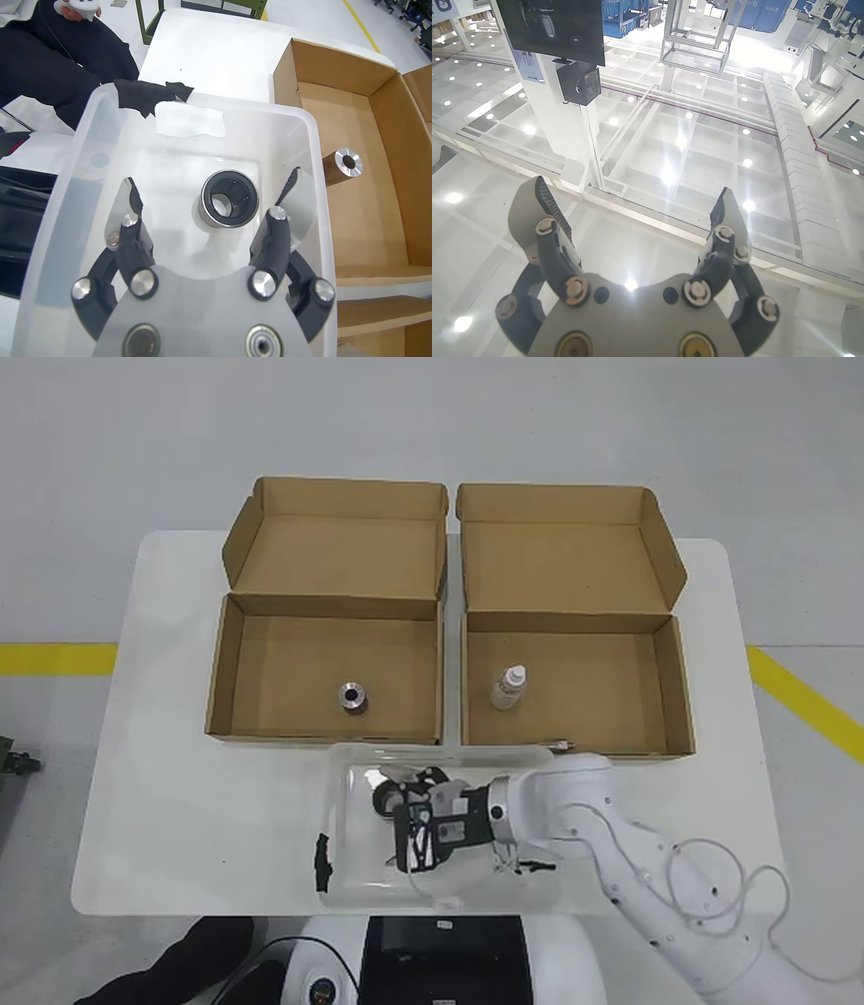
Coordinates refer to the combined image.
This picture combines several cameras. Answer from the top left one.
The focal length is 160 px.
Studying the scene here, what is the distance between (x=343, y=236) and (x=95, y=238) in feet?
1.01

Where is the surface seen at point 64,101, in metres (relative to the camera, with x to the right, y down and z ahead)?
(-0.393, -0.190, 0.411)

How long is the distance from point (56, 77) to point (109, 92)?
1.387 ft

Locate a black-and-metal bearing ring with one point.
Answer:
(229,203)

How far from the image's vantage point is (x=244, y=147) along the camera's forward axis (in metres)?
0.20

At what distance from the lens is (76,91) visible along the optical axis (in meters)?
0.41

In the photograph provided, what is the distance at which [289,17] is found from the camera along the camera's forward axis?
4.836ft

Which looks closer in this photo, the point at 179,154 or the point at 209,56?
the point at 179,154

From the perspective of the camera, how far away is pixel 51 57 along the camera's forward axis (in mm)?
370

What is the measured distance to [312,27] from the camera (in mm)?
1449

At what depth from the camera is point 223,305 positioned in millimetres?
52

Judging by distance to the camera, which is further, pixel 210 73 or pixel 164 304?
pixel 210 73

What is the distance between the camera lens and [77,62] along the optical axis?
446 millimetres

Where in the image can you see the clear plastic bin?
[314, 135]

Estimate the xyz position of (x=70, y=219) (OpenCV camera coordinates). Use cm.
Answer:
(-10.3, 3.4, 11.4)

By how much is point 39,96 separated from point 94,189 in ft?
1.58

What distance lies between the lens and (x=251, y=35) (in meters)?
0.33

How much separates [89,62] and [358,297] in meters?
0.77

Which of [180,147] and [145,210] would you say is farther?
[180,147]
